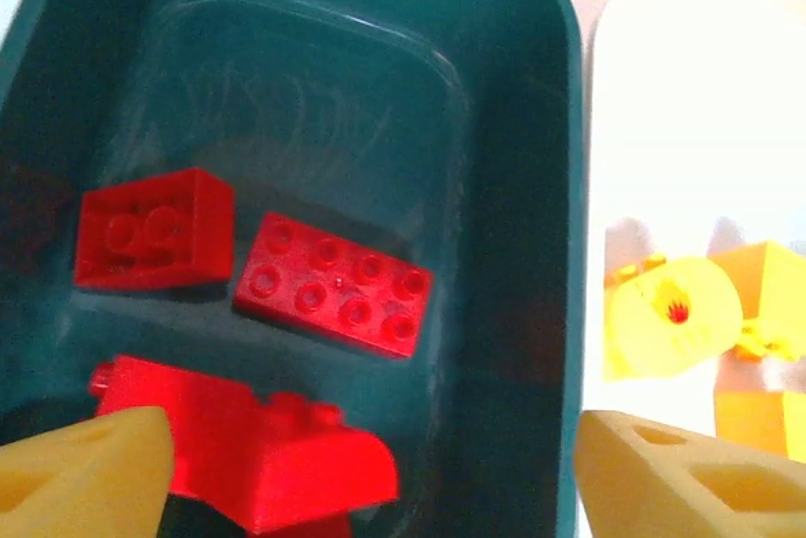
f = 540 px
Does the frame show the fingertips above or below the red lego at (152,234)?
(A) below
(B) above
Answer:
A
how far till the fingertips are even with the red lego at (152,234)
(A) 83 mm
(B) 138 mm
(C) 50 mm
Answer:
A
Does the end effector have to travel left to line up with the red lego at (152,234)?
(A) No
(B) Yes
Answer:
B
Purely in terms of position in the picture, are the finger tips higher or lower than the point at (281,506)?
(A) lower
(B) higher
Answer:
B
